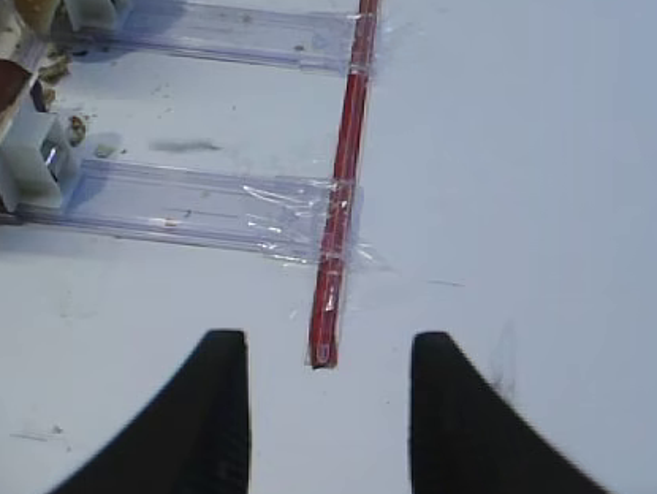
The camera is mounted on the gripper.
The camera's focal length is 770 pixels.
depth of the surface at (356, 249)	33 centimeters
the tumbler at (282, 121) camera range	not in frame
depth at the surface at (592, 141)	36 centimeters
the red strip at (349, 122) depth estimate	36 centimeters
